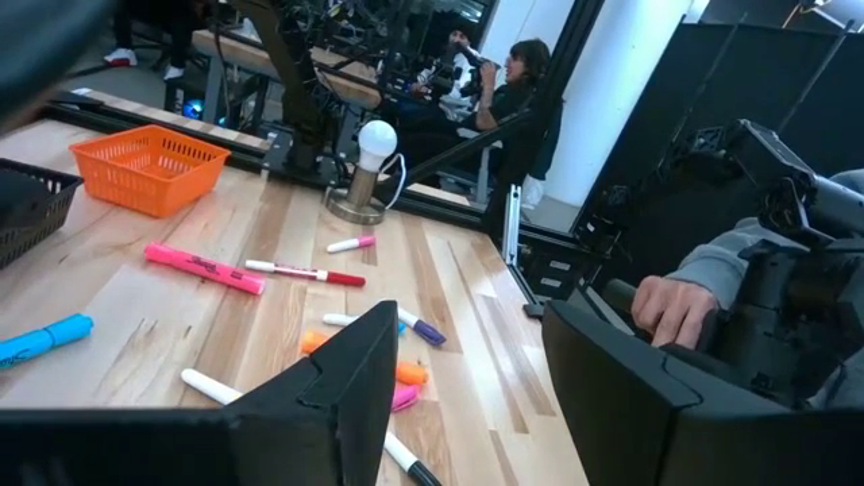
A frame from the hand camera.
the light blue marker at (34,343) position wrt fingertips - Left 288 millimeters / down 110 millimeters / forward 162 millimeters.
